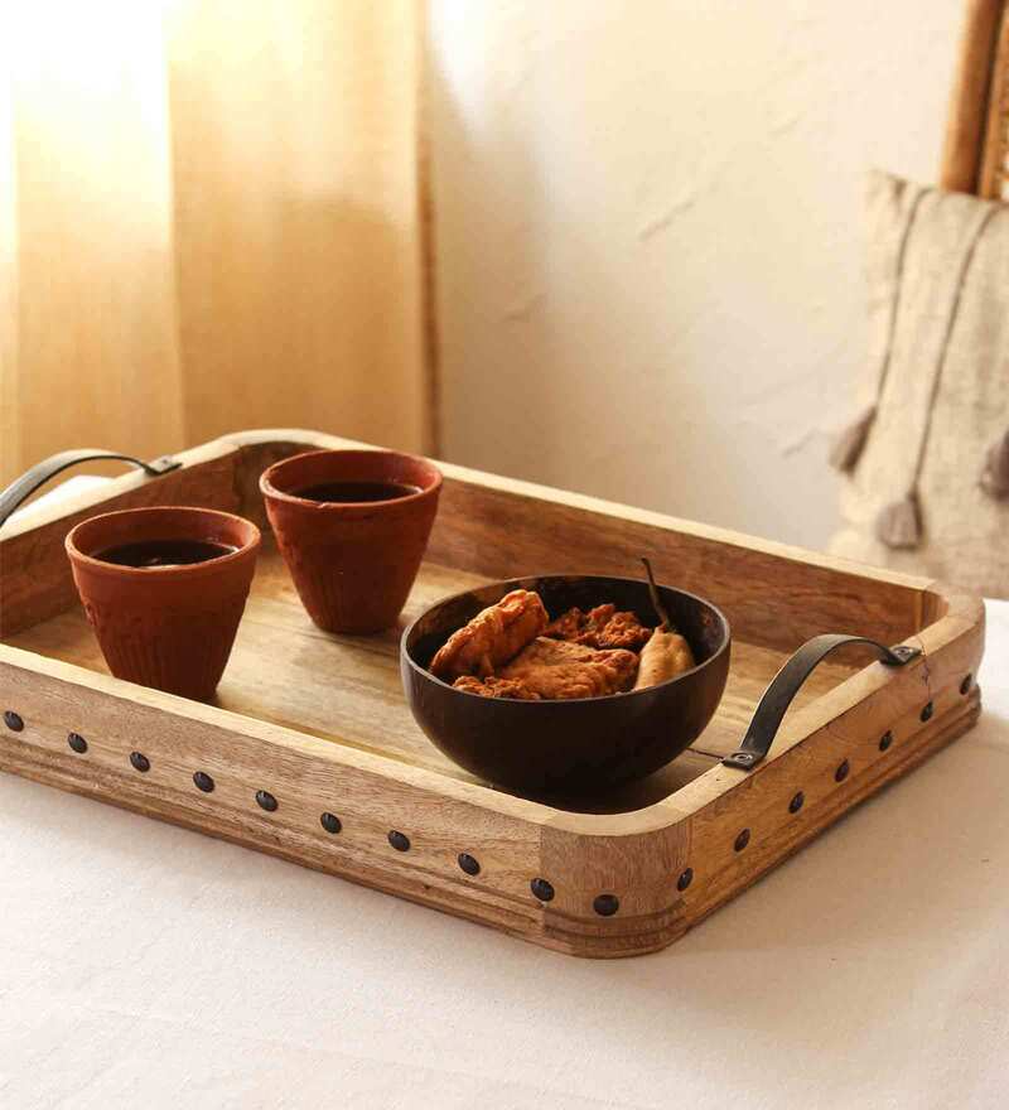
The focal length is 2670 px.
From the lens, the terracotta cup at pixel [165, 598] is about 112 cm away.
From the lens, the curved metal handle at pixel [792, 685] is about 103 cm away.
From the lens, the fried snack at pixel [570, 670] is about 106 cm away.
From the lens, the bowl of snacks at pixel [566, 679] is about 105 cm away.
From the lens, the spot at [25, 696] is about 110 cm away.
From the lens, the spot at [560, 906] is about 98 cm away.
